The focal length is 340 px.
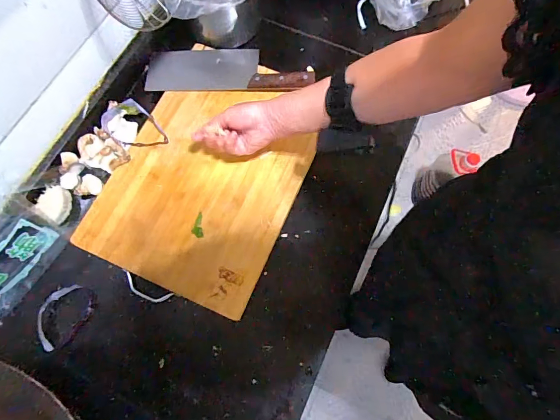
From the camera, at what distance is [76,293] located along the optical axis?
52.2 cm

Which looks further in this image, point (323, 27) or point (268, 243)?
point (323, 27)

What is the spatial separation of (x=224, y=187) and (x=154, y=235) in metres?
0.133

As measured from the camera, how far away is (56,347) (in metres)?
0.490

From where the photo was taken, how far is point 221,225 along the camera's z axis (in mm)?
547

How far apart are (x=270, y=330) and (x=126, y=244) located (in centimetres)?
25.7

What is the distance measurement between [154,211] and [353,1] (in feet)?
1.972

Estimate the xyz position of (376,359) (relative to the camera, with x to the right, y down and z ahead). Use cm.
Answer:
(32.4, 50.3, 115.8)

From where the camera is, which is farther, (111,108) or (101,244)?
(111,108)

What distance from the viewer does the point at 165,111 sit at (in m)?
0.599

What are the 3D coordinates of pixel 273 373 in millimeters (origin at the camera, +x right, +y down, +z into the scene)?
(-9, 239, 505)

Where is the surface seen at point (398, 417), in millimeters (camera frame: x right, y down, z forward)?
(388, 677, 1124)

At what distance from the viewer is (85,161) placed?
57.5 centimetres

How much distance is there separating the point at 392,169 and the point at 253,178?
0.233 m

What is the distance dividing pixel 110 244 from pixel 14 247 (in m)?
0.118

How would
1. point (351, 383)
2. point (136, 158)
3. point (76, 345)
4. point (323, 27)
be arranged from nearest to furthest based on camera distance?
point (76, 345) → point (136, 158) → point (323, 27) → point (351, 383)

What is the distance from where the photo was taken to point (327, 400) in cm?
115.1

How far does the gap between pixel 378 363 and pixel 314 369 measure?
75.6 cm

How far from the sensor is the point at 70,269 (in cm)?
53.4

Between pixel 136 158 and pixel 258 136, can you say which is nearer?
pixel 258 136

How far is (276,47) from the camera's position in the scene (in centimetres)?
68.1

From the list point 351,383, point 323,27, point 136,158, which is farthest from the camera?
point 351,383

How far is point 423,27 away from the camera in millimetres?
769
